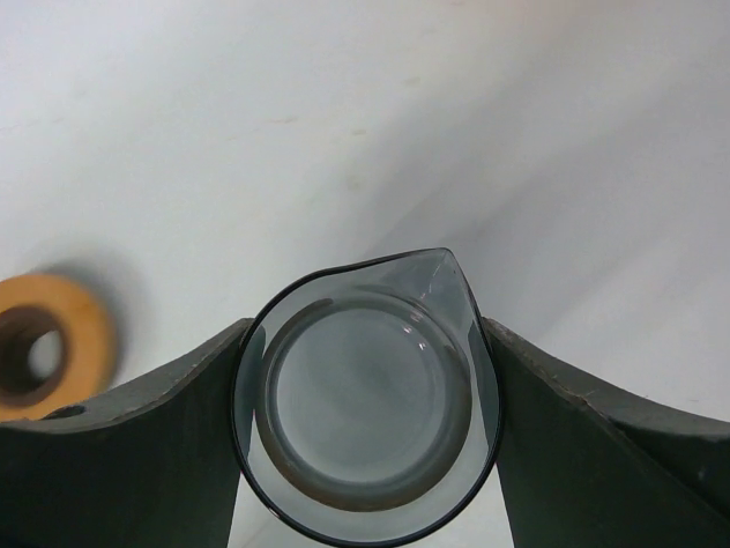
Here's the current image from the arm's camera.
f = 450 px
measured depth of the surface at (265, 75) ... 31.4 centimetres
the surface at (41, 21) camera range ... 33.6 centimetres
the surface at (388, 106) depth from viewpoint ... 30.2 centimetres
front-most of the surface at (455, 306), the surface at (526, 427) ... the surface at (526, 427)
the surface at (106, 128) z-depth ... 31.7 centimetres
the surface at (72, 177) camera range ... 31.2 centimetres
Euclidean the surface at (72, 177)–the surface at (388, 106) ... 22.3 centimetres
